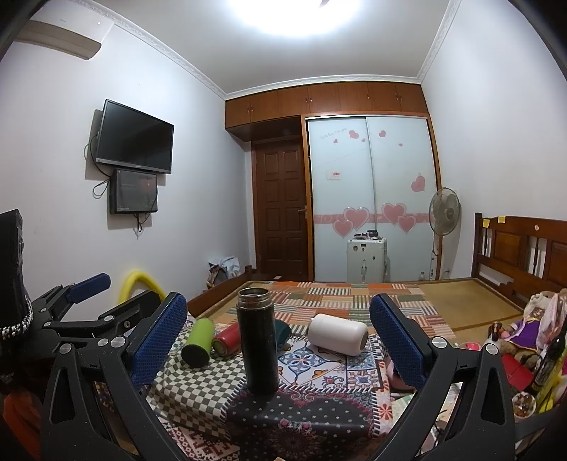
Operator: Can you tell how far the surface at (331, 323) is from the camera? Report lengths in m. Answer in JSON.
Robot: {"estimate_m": 0.48}
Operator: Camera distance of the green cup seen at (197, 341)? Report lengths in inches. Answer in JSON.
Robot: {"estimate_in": 17}
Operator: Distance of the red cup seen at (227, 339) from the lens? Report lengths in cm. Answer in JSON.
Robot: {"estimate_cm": 47}
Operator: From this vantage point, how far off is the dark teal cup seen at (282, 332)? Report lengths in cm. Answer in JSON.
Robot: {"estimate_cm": 50}
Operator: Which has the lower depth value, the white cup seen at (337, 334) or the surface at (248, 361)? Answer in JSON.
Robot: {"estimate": "surface at (248, 361)"}
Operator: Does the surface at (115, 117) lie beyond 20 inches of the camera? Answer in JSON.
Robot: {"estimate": true}
